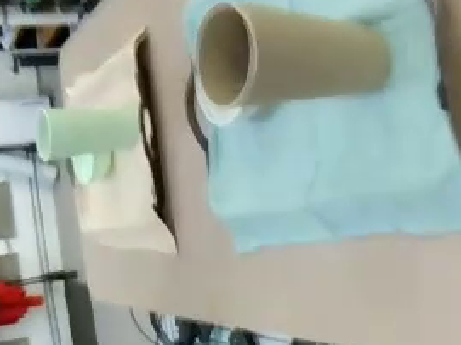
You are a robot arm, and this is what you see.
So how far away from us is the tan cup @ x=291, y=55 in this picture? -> Close to 45.2 cm.
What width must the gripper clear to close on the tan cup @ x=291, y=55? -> Somewhere near 7.0 cm.
